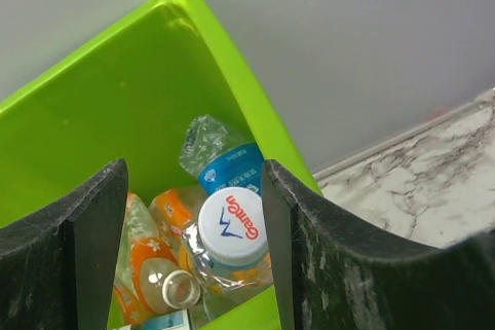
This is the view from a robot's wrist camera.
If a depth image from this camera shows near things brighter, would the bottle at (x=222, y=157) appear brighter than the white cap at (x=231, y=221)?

No.

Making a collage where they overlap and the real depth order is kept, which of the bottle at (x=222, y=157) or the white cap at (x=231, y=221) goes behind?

The bottle.

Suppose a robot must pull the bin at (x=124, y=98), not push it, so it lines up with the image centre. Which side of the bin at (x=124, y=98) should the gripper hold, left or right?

Right.

